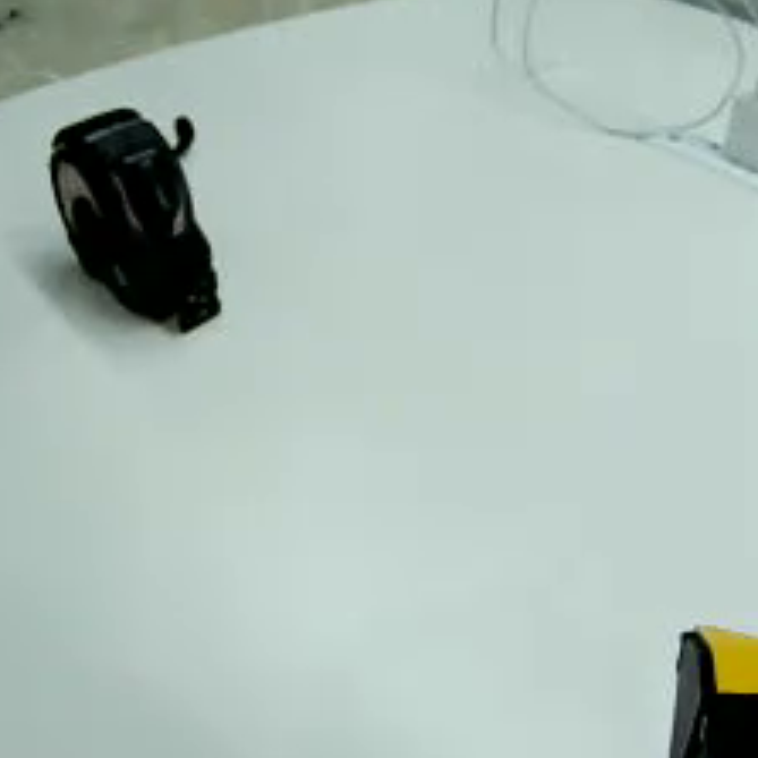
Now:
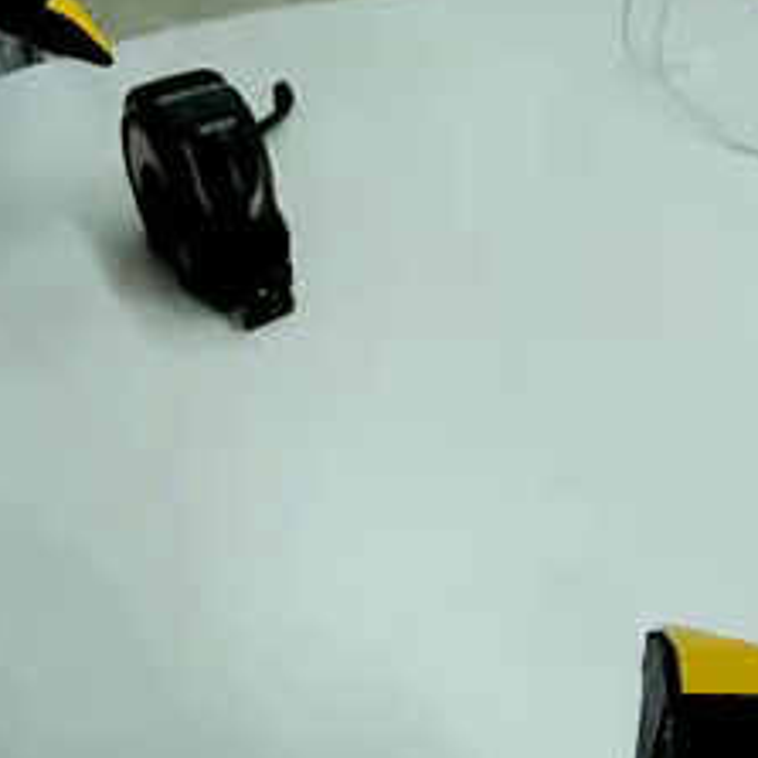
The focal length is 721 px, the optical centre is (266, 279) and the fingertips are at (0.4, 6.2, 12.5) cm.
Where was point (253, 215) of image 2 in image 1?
[176, 233]
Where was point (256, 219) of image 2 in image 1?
[179, 236]
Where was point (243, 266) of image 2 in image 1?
[173, 279]
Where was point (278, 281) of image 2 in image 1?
[205, 288]
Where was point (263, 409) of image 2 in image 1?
[205, 401]
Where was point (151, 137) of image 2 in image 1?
[83, 172]
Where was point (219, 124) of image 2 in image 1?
[142, 154]
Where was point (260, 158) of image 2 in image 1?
[179, 181]
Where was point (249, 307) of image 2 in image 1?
[182, 314]
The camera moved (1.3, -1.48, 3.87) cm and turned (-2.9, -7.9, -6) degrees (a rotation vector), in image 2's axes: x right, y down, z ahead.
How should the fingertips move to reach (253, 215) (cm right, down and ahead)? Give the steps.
Same point in image 1: (176, 233)
Lens distortion: small
With the camera's turn undone = (176, 233) rotated by (2.9, 7.9, 6) degrees = (283, 193)
Parallax in x = 283 - 253 = 30 px
Pixels from centre = 283 - 266 = 17 px
Depth = (focal length * move right - pixels from centre * move ahead) / parallax = (721 * 1.3 - 17 * 3.87) / 30 = (937.3 - 65.79) / 30 = 871.51 / 30 = 29.1 cm
Right of the camera = (x - centre x) * depth / focal length = (253 - 266) * 29.1 / 721 = -0.5 cm
Down from the camera = (y - centre y) * depth / focal length = (215 - 279) * 29.1 / 721 = -2.6 cm
Offset = (right, down, depth) - fingertips = (-0.5, -2.6, 29.1) - (0.4, 6.2, 12.5) = (-0.9, -8.8, 16.6) cm
If I closed now, would that point be between the fingertips? no
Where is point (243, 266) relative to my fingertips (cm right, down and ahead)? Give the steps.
Same point in image 1: (173, 279)
Lens distortion: small
With the camera's turn undone = (173, 279) rotated by (2.9, 7.9, 6) degrees = (275, 238)
Parallax in x = 275 - 243 = 32 px
Pixels from centre = 275 - 266 = 9 px
Depth = (focal length * move right - pixels from centre * move ahead) / parallax = (721 * 1.3 - 9 * 3.87) / 32 = (937.3 - 34.83) / 32 = 902.47 / 32 = 28.2 cm
Right of the camera = (x - centre x) * depth / focal length = (243 - 266) * 28.2 / 721 = -0.9 cm
Down from the camera = (y - centre y) * depth / focal length = (266 - 279) * 28.2 / 721 = -0.5 cm
Offset = (right, down, depth) - fingertips = (-0.9, -0.5, 28.2) - (0.4, 6.2, 12.5) = (-1.3, -6.7, 15.7) cm
If I closed now, would that point be between the fingertips? no
